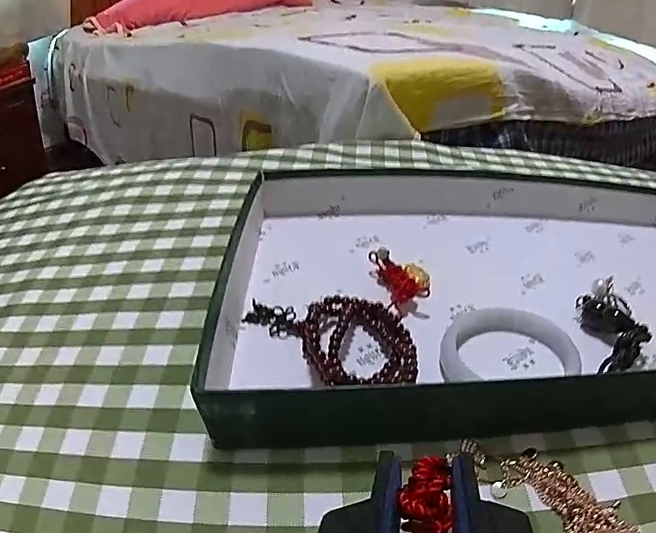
Given the red knotted tassel charm located at (425, 512) and the green tray located at (493, 410), the farther one from the lens is the green tray.
The camera is separated from the red knot located at (399, 280) by 27.5 centimeters.
Looking through the camera, the bed located at (387, 73) is about 54.4 centimeters away.
Out of the surface at (41, 395) and the surface at (491, 73), the one further from the camera is the surface at (491, 73).
Of the pair the surface at (407, 232) and the surface at (18, 485), the one farther out is the surface at (407, 232).
In this image, the depth of the surface at (110, 76) is roughly 121.3 centimeters.
The z-distance from the camera to the surface at (633, 90) is 102.0 centimeters.
